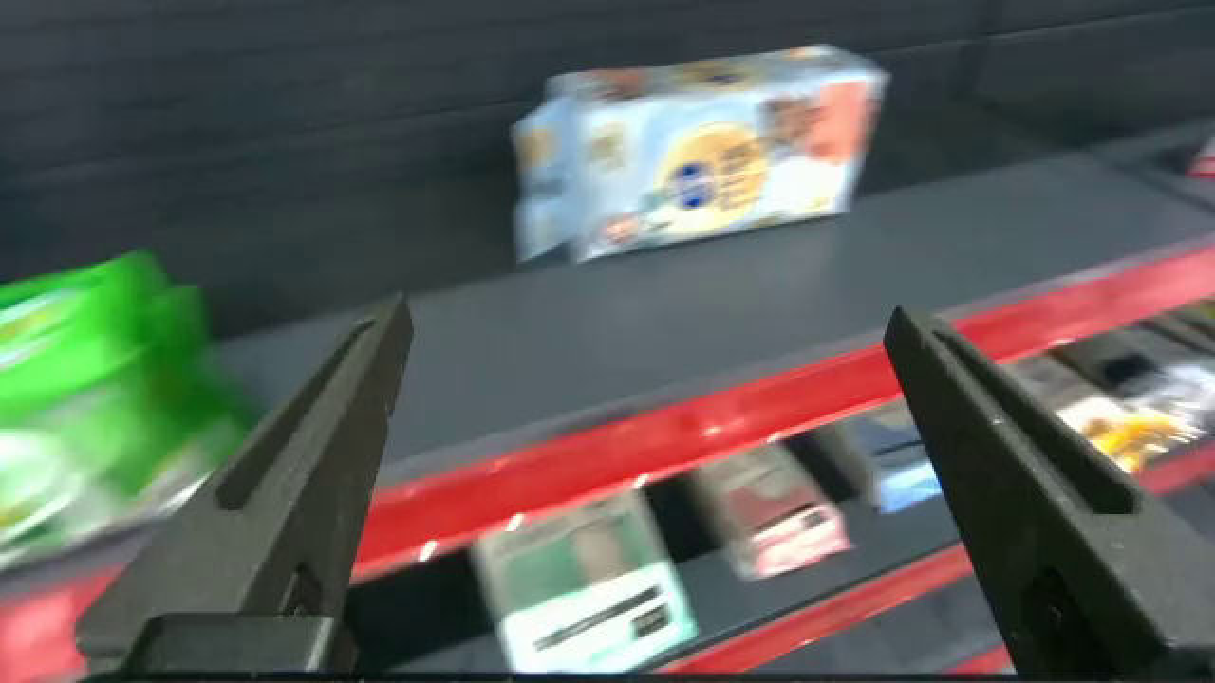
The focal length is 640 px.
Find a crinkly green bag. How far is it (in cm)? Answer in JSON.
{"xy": [95, 397], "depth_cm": 24.9}
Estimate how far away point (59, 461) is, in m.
0.261
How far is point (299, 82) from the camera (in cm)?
49.4
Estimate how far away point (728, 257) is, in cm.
44.5
